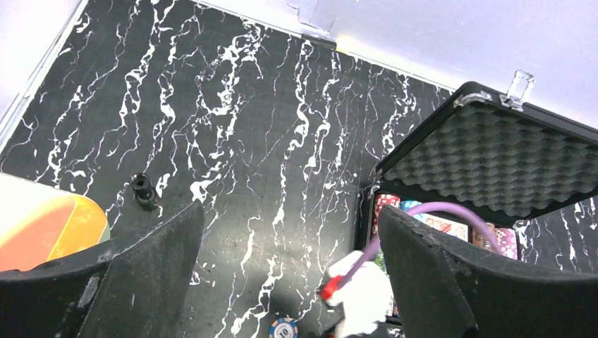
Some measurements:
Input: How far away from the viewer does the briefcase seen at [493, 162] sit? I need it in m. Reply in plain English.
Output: From where the picture was taken, the briefcase seen at [493, 162] is about 0.429 m away.
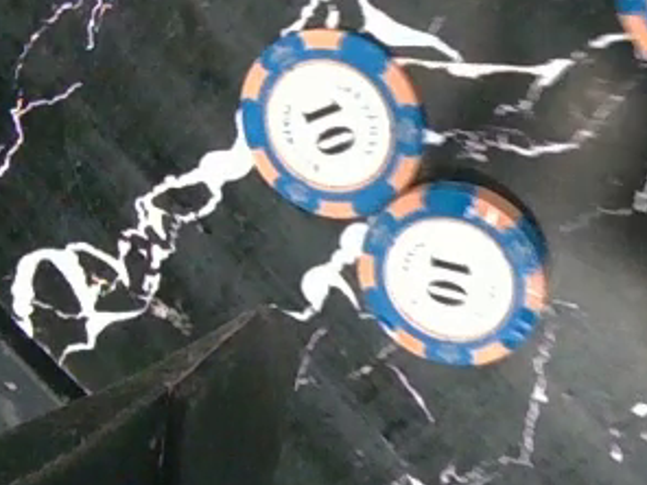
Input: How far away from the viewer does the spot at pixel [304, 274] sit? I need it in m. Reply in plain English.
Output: From where the picture was taken, the spot at pixel [304, 274] is about 0.220 m away.
